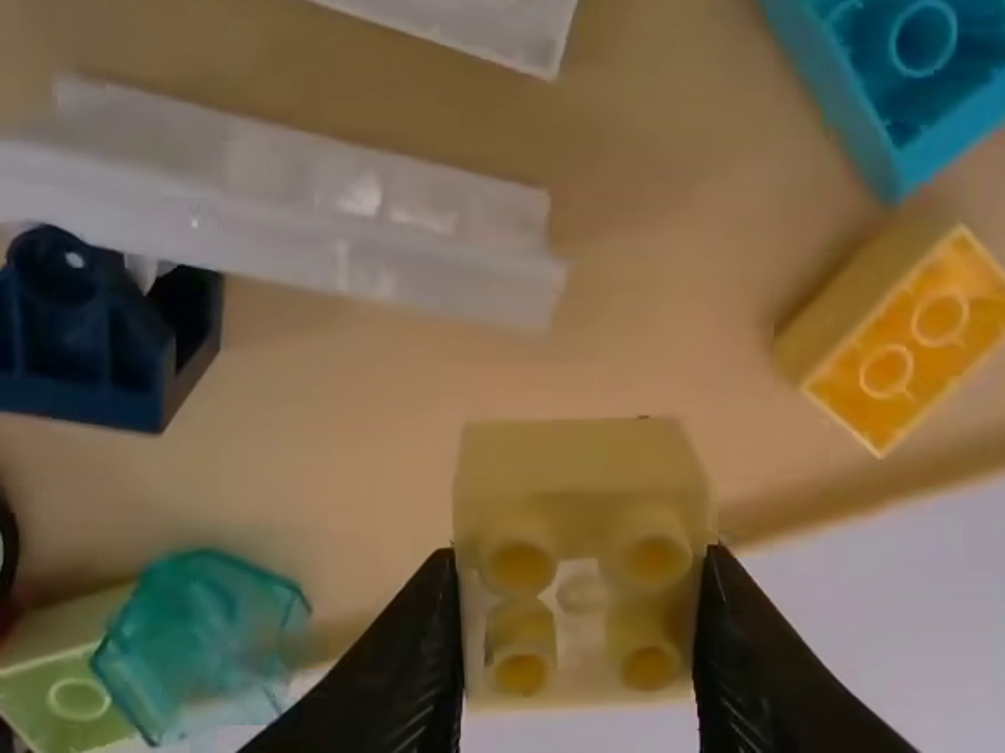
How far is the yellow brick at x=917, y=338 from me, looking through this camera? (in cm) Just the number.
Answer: 15.3
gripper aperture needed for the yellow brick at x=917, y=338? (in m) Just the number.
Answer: 0.048
